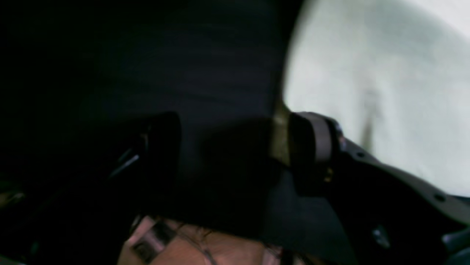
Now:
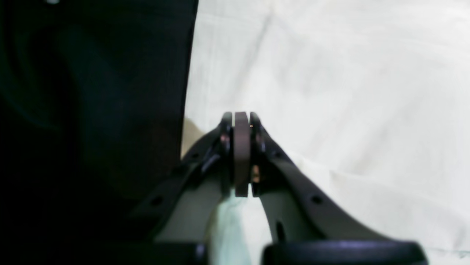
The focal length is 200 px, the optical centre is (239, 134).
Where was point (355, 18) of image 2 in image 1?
out of view
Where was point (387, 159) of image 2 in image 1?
out of view
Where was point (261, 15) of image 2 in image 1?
out of view
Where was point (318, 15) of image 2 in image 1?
out of view
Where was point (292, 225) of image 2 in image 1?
on the gripper
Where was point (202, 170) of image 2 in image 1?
on the gripper
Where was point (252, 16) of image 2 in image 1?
out of view
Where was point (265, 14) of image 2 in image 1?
out of view
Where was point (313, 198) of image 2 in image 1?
on the gripper
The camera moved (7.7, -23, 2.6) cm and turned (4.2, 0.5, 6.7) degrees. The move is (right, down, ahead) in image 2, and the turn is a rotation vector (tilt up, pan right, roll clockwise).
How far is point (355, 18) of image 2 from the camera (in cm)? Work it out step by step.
In image 1: out of view, so can't triangulate
Depth by eye ≈ 19.3 cm
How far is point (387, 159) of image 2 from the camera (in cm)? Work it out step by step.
In image 1: out of view, so can't triangulate
Depth by eye ≈ 16.1 cm
